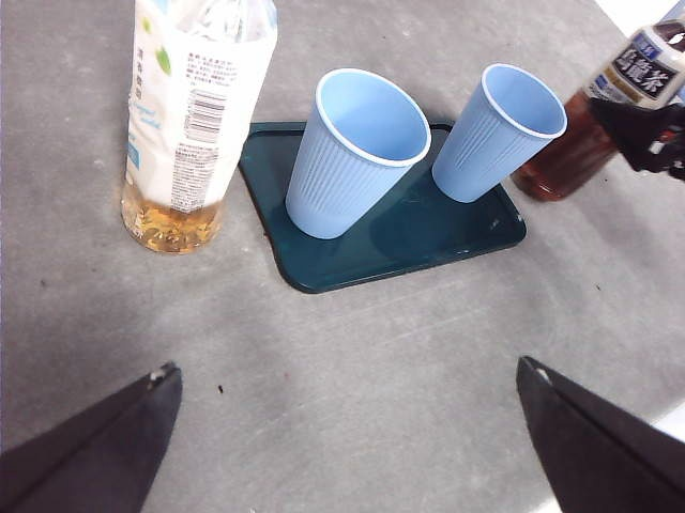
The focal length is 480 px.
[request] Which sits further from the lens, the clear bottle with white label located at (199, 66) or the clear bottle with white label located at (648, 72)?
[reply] clear bottle with white label located at (648, 72)
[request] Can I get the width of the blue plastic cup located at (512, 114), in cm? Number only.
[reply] 7
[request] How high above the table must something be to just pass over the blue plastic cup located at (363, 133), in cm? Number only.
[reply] 11
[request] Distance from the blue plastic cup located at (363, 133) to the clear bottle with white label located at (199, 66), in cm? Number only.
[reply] 18
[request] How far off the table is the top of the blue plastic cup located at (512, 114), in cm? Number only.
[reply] 11
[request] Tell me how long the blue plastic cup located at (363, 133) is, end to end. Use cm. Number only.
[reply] 12
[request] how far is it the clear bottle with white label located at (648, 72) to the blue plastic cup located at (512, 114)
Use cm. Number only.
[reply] 11
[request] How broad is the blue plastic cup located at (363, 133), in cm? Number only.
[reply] 7
